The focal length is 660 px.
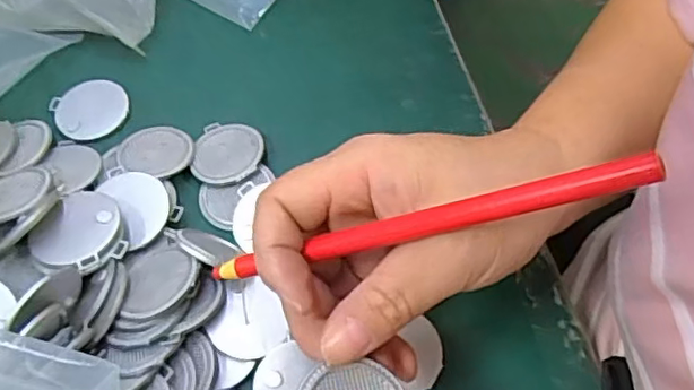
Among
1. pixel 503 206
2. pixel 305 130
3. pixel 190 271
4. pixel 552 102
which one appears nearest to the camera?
pixel 503 206

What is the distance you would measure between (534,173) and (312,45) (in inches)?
8.27

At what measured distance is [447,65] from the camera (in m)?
0.397

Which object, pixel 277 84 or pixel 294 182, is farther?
pixel 277 84

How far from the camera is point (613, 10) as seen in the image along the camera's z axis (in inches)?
12.53

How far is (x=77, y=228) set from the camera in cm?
31.2

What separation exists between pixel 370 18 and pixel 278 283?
240 millimetres

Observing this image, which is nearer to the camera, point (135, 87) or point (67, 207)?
point (67, 207)

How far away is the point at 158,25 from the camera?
41.0 centimetres

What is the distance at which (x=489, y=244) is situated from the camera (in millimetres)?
220

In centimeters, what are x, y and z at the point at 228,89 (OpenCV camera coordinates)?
(-7.0, -6.3, 39.3)

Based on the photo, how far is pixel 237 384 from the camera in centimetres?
30.7

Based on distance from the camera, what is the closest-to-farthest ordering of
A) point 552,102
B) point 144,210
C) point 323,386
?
1. point 323,386
2. point 552,102
3. point 144,210

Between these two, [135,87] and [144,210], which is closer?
[144,210]

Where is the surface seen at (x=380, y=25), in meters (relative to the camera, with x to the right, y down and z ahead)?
(0.021, -0.107, 0.412)

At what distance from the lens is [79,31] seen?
409mm

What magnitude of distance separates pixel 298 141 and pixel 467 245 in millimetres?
176

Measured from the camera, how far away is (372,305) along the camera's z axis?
22.2 centimetres

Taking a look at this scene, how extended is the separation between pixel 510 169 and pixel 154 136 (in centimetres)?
21.6

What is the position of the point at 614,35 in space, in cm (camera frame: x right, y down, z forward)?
(12.4, -7.4, 30.1)

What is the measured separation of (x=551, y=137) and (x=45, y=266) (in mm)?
225

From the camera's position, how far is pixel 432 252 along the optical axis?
8.66 inches

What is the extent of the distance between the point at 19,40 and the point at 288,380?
251mm
